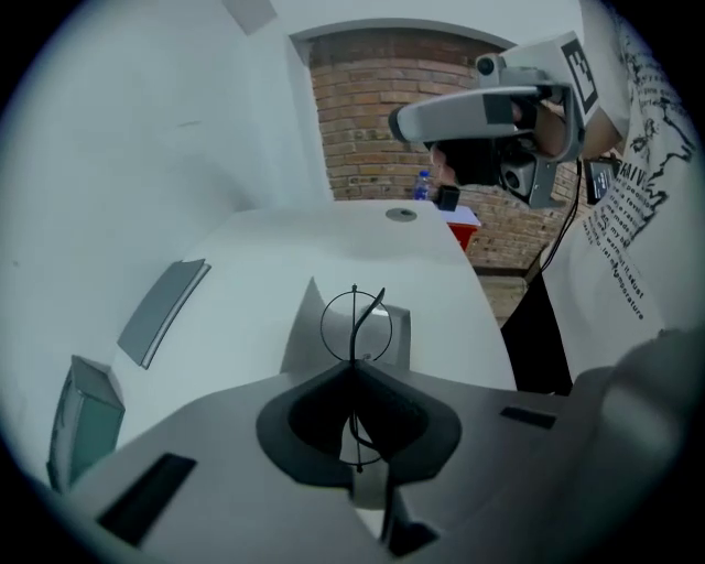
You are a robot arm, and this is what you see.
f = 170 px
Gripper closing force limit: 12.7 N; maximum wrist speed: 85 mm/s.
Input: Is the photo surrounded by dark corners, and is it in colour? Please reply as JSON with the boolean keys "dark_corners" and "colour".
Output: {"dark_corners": true, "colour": true}
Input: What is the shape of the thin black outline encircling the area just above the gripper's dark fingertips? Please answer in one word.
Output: Circle
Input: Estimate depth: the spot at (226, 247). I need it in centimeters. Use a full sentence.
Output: The spot at (226, 247) is at a depth of 34.0 cm.
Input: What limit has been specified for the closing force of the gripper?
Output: 12.7 N
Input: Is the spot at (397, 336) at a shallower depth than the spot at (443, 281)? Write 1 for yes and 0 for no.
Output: 1
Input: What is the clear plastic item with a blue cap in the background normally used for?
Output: Holding drinking water
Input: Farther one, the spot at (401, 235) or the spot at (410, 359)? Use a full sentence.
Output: Comparing the spot at (410, 359) and the spot at (401, 235), the more distant object is the spot at (401, 235).
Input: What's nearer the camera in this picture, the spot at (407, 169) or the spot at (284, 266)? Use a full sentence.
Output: Of the two, the spot at (407, 169) and the spot at (284, 266), the one nearest the camera is the spot at (284, 266).
